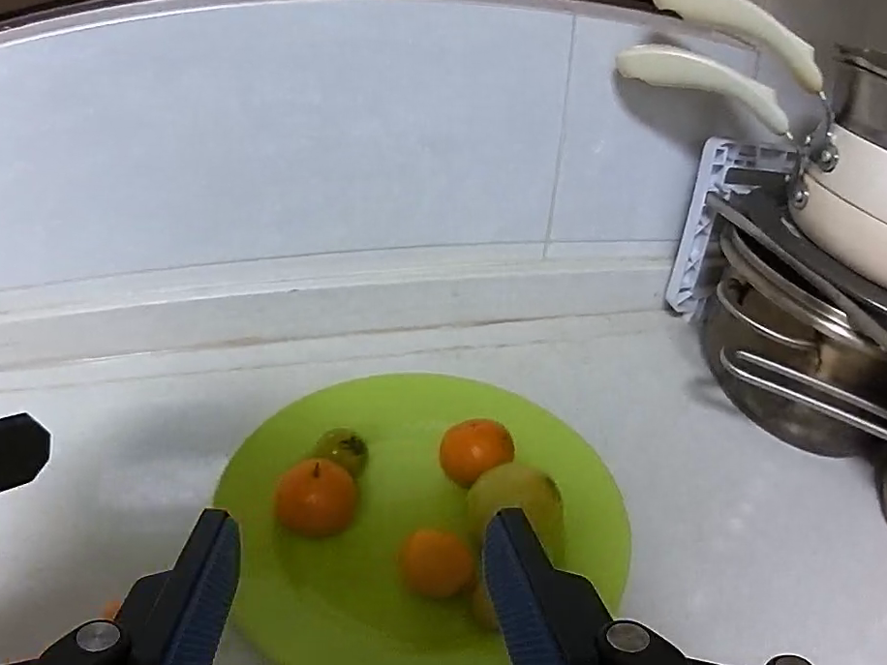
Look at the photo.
After a left-right flip of the image, is the green apple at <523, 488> to the left or right of the brown round fruit at <318, 492>?
Answer: left
Which way could the green apple slide in the image and risk hitting the brown round fruit at <318, 492>, right or left?
Answer: left
